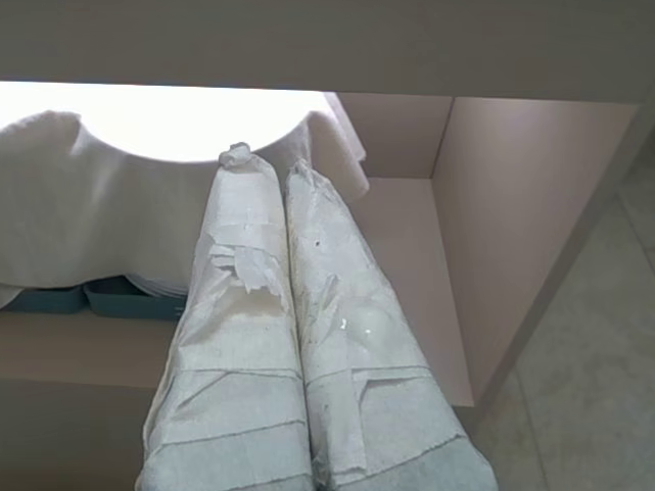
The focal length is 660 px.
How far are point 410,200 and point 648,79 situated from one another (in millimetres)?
519

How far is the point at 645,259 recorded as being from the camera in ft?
4.76

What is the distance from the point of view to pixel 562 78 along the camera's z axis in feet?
1.38

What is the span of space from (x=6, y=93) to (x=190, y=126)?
18.5 centimetres

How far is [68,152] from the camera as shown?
23.31 inches

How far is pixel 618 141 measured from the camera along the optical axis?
1.519 ft

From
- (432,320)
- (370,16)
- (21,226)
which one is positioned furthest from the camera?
(432,320)

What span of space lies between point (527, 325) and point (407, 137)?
1.229ft

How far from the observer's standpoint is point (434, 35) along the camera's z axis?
391mm

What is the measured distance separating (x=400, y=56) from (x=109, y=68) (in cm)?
17.6

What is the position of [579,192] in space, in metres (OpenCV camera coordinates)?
(0.180, -0.039, 0.516)

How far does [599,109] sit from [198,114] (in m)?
0.33

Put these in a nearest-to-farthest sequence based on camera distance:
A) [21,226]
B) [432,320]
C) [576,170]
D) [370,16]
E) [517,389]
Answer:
[370,16] < [576,170] < [21,226] < [432,320] < [517,389]

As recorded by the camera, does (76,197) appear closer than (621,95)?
No

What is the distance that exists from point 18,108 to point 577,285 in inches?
44.41

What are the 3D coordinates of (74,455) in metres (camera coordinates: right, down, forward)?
(-0.331, 0.276, 0.834)

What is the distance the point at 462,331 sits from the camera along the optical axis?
790 mm

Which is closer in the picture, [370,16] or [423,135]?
[370,16]

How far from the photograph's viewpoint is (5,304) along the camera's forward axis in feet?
2.31

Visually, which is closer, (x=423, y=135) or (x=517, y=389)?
(x=423, y=135)

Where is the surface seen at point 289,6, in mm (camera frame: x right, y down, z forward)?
(-22, -133, 369)

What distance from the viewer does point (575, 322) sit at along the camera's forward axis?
4.370ft

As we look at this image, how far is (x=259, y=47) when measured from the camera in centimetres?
38.9
